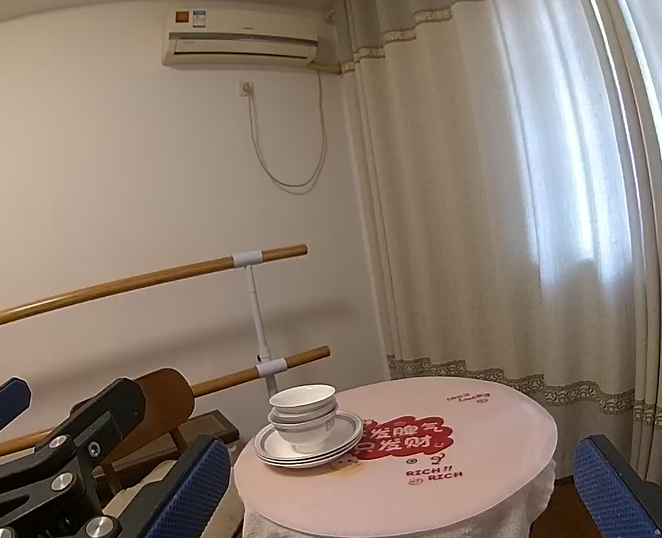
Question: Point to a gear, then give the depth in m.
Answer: I don't see a gear.

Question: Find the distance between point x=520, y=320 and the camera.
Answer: 1.46 m

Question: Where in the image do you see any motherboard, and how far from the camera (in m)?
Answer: I can't see the motherboard here.

